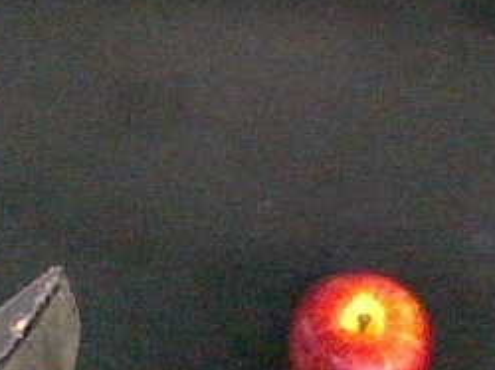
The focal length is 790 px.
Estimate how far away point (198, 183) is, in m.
0.548
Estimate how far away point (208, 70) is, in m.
0.617
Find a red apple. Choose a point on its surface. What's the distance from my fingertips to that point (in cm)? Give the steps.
Where the fingertips would meet: pixel (384, 290), depth ≈ 10.0 cm
Red apple: pixel (363, 339), depth ≈ 41.7 cm
Forward = object depth - fingertip depth = 41.7 - 10.0 = 31.7 cm
Right of the fingertips ≈ 1.4 cm
Down from the fingertips ≈ 9.7 cm
Distance = sqrt(forward^2 + right^2 + down^2) = sqrt(31.7^2 + 1.4^2 + 9.7^2) = 33.2 cm
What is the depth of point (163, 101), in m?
0.594
